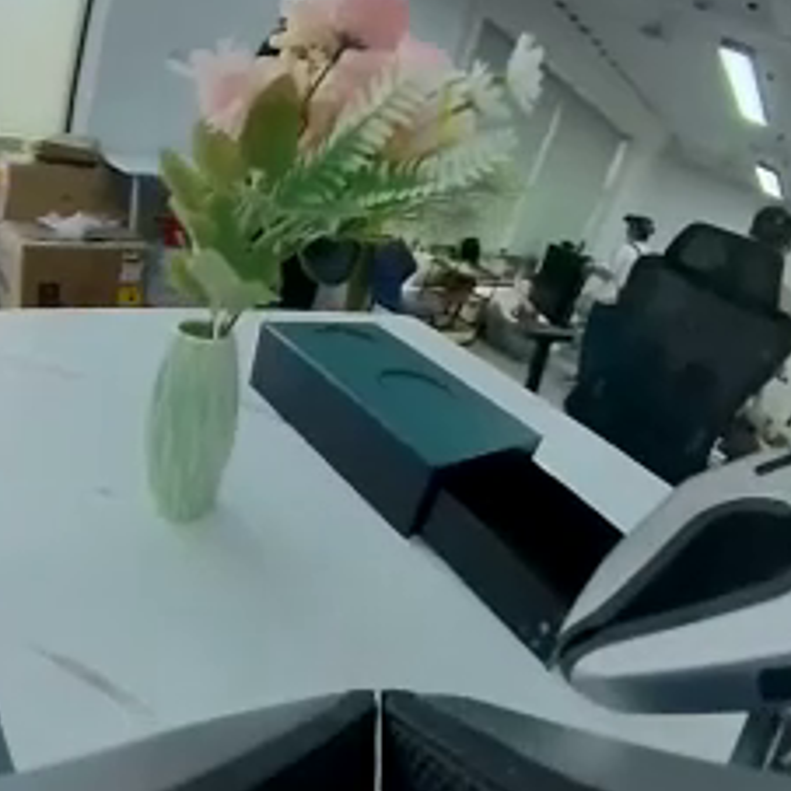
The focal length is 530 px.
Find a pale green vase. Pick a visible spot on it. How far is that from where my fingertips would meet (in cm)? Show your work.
Where the fingertips would meet: pixel (413, 675), depth ≈ 11.0 cm
Pale green vase: pixel (190, 421), depth ≈ 29.2 cm
Forward = object depth - fingertip depth = 29.2 - 11.0 = 18.2 cm
Right of the fingertips ≈ -11.4 cm
Down from the fingertips ≈ -5.9 cm
Total distance = sqrt(forward^2 + right^2 + down^2) = sqrt(18.2^2 + (-11.4)^2 + (-5.9)^2) = 22.3 cm
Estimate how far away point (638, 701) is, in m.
0.14
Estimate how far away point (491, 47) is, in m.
3.32
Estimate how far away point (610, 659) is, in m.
0.15
